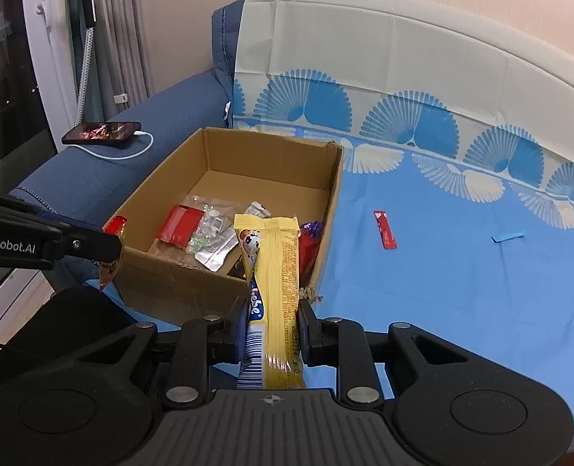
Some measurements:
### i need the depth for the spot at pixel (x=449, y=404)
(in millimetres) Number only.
50

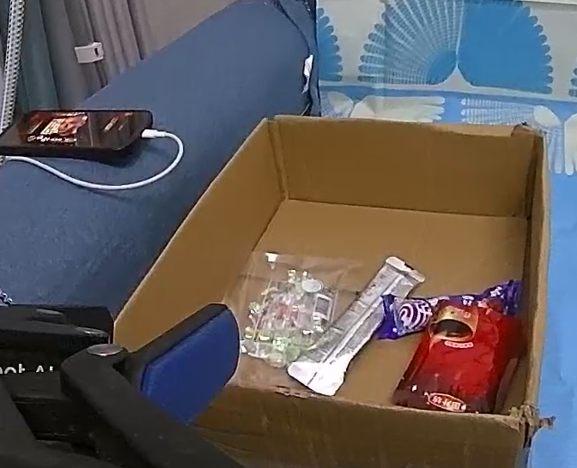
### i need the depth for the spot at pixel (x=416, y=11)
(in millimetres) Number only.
838

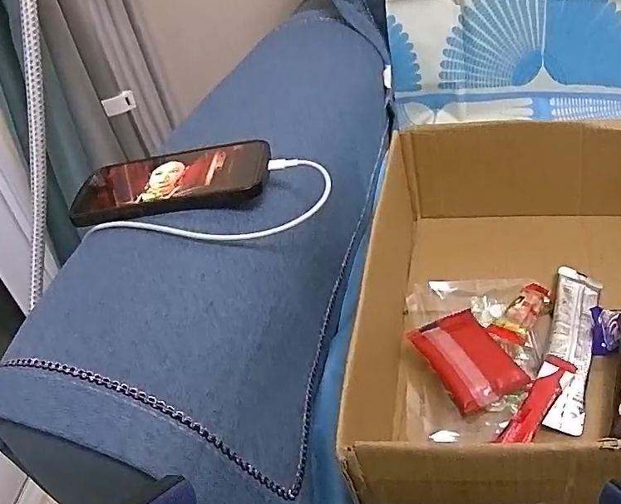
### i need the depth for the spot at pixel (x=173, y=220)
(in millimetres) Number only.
456

